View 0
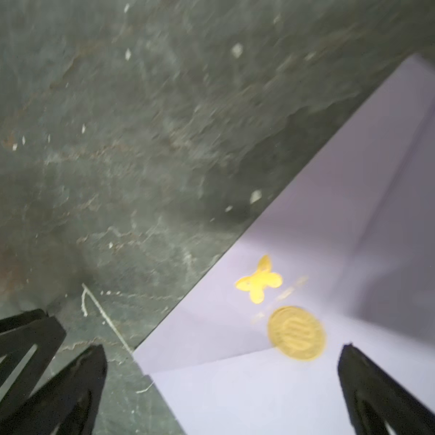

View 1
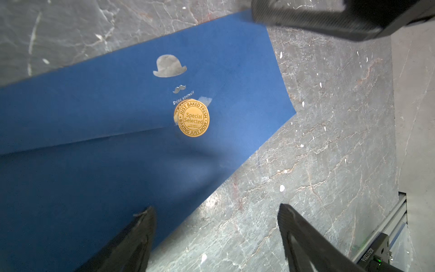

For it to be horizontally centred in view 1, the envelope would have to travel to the right.
